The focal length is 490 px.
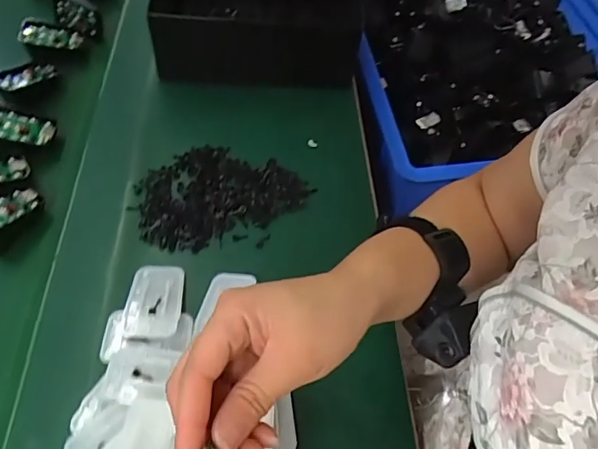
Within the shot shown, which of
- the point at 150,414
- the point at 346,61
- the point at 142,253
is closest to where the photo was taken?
the point at 150,414

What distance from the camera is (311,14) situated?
70.7cm

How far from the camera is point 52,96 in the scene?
1.743ft

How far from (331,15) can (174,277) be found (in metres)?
0.495

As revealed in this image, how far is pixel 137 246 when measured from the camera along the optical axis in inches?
17.85

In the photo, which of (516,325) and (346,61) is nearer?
(516,325)

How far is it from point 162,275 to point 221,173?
12.2 centimetres

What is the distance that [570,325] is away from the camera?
0.731ft

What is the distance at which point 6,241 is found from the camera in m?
0.447

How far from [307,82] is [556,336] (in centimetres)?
42.5

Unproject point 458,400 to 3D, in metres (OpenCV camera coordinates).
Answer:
(0.120, 0.133, 0.386)

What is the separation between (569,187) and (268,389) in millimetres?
181

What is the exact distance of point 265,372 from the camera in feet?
0.798

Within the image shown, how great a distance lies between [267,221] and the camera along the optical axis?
1.530 ft

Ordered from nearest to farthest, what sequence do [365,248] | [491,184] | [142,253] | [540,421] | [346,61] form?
[540,421] → [365,248] → [491,184] → [142,253] → [346,61]

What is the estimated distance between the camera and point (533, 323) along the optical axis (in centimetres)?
23.1

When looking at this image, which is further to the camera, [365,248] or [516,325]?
[365,248]

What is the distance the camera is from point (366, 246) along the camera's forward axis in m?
0.313

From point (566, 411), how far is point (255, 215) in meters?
0.307

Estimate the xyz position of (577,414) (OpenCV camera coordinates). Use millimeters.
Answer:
(117, 79, 217)

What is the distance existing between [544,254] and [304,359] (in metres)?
0.128

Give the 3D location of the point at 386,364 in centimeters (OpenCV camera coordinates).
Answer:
(6.6, 10.7, 38.7)
